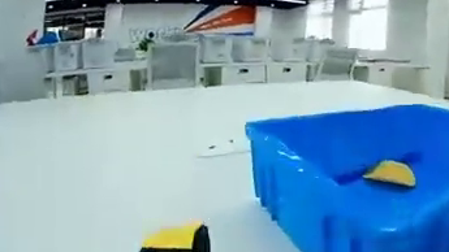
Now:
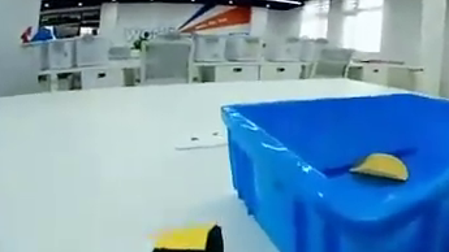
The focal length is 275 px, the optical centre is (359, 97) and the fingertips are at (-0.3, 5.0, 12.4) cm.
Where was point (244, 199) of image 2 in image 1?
[266, 206]
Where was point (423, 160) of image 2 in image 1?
[431, 167]
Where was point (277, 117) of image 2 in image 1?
[296, 131]
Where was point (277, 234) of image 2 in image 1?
[300, 238]
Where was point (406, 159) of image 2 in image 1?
[414, 165]
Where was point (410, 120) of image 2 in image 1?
[420, 129]
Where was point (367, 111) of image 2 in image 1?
[378, 121]
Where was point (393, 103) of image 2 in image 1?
[403, 114]
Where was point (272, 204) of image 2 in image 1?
[293, 210]
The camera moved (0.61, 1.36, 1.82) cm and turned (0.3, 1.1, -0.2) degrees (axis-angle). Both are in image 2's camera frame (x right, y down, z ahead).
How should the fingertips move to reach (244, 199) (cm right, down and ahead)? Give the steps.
Match in image 1: (266, 206)
Lens distortion: too large to triangulate
Depth by eye ≈ 18.3 cm
Right of the camera ≈ -8.7 cm
Down from the camera ≈ 7.6 cm
From the fingertips = (right, down, depth) − fingertips = (-8.7, 7.6, 18.3) − (-0.3, 5.0, 12.4) = (-8.4, 2.6, 5.9) cm
If I closed now, would that point be between the fingertips? no
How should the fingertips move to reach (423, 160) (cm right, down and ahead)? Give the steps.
Match in image 1: (431, 167)
Lens distortion: small
Without the rotation = (431, 167) rotated by (-0.3, -1.1, 0.2) degrees = (425, 168)
Disparity in y = 168 − 160 = 8 px, too small to triangulate
Depth by eye ≈ 30.1 cm
Right of the camera ≈ 7.3 cm
Down from the camera ≈ 7.1 cm
From the fingertips = (right, down, depth) − fingertips = (7.3, 7.1, 30.1) − (-0.3, 5.0, 12.4) = (7.6, 2.1, 17.7) cm
If I closed now, would that point be between the fingertips? no
